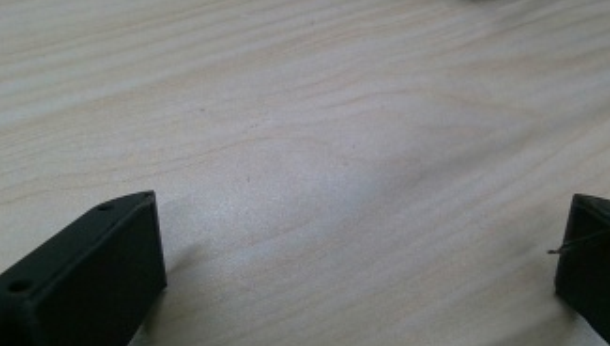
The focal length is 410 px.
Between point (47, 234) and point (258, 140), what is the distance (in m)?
0.060

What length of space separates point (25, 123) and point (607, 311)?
6.02 inches

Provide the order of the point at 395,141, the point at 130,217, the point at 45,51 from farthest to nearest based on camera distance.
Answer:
the point at 45,51, the point at 395,141, the point at 130,217

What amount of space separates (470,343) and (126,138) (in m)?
0.106

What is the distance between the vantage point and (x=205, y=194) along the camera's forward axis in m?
0.110

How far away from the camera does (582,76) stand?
0.123 m

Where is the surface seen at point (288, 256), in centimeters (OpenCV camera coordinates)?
(-0.4, 2.1, 10.1)

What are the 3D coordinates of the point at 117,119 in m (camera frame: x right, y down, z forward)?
(-0.055, -0.016, 0.123)

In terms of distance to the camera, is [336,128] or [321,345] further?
[336,128]

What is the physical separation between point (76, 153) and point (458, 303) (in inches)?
4.35

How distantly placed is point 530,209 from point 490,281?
0.076ft

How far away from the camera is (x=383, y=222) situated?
0.341ft

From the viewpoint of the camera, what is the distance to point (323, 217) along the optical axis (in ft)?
0.346

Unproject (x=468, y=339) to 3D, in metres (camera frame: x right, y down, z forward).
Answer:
(0.037, 0.038, 0.090)

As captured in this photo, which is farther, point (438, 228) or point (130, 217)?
point (438, 228)

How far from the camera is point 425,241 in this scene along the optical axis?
10.1 centimetres

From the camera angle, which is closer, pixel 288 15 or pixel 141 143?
pixel 141 143

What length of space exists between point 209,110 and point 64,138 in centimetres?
4.2

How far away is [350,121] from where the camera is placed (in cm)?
11.9

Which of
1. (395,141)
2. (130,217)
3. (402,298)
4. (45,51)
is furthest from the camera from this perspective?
(45,51)

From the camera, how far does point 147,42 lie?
0.137m

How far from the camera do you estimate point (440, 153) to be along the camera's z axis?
0.113 metres

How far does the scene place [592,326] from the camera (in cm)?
8.2
